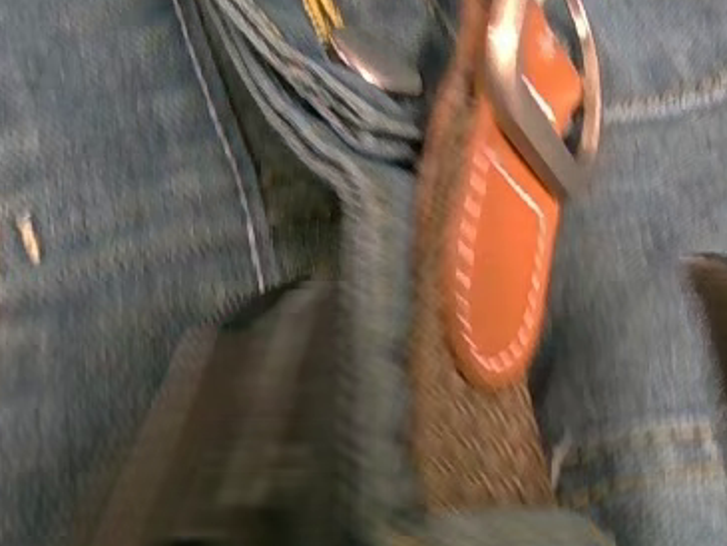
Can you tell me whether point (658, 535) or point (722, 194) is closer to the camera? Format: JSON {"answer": "point (658, 535)"}
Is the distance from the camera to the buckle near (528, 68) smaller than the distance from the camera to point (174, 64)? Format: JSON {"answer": true}
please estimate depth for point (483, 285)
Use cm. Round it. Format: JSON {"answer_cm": 10}
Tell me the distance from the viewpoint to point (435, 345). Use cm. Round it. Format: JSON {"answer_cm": 10}
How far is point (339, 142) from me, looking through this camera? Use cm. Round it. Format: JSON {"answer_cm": 11}
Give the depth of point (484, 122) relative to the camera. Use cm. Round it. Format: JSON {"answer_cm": 10}
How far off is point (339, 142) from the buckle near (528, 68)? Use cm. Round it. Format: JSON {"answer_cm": 3}
